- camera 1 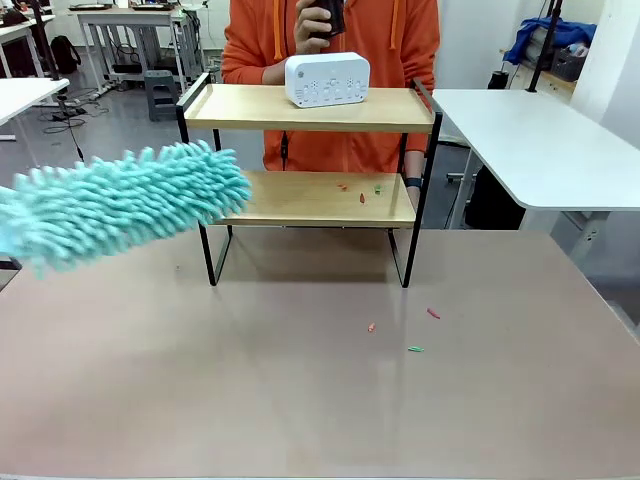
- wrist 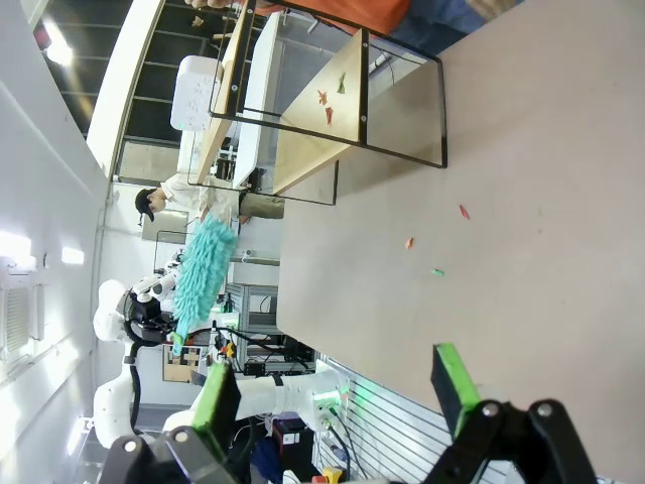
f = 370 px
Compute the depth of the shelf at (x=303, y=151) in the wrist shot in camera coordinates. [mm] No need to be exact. 662 millimeters
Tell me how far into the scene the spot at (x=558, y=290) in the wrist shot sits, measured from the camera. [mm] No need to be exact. 343 millimeters
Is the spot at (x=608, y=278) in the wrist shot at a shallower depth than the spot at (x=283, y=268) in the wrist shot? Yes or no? yes
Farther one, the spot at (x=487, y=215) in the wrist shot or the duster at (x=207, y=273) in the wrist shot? the duster at (x=207, y=273) in the wrist shot
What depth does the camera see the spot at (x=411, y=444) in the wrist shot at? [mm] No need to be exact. 733 millimeters
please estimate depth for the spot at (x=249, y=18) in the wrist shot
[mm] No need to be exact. 409 millimeters
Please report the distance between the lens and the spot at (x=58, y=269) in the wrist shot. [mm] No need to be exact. 3090 millimeters
